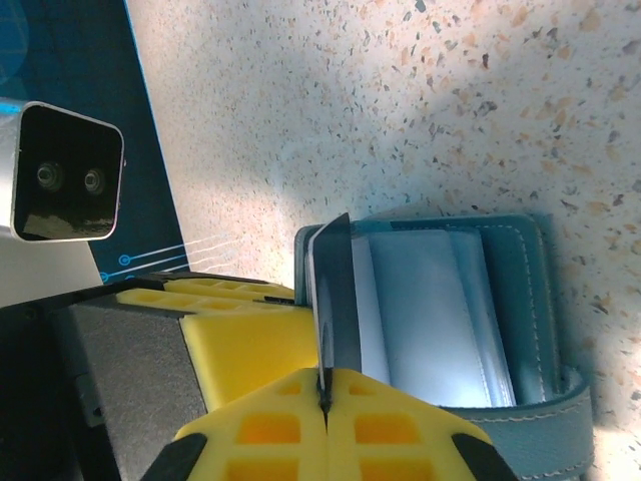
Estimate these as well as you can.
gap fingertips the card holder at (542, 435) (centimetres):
5
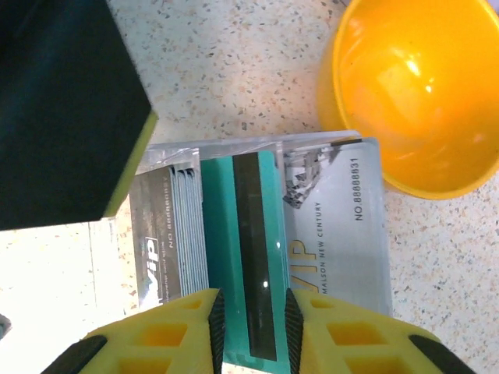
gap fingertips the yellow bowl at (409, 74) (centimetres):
18
